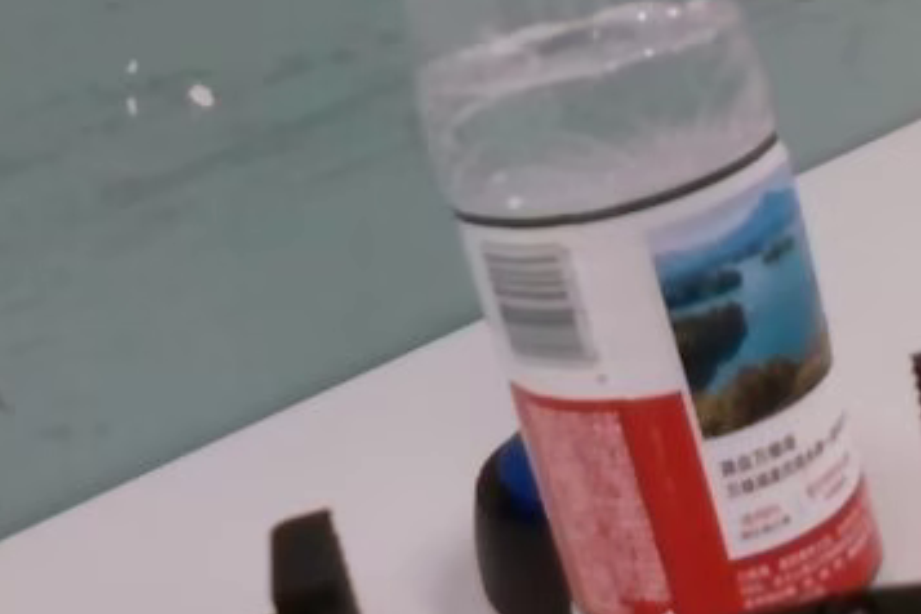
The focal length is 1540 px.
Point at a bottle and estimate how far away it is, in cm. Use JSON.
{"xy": [615, 179], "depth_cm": 27.7}
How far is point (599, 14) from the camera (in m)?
0.278
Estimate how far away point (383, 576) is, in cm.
45.0
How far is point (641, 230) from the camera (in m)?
0.277
